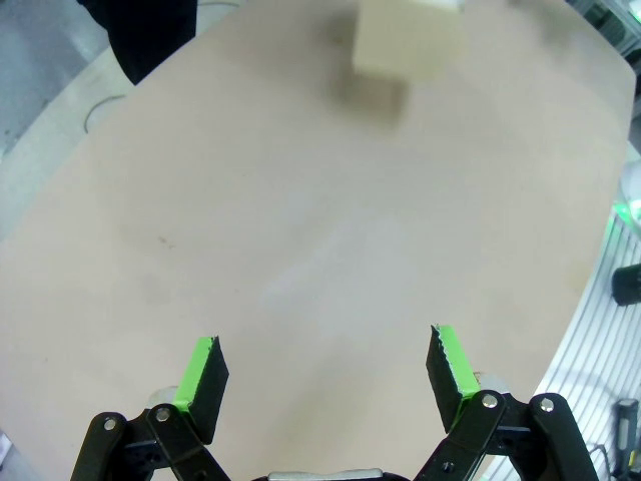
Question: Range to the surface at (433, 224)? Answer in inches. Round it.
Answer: about 15 inches

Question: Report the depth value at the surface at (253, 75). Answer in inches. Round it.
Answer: about 16 inches

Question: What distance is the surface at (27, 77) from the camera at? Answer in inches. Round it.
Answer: about 56 inches

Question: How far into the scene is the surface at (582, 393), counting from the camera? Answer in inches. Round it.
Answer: about 19 inches

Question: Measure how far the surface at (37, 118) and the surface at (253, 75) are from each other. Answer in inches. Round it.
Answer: about 68 inches

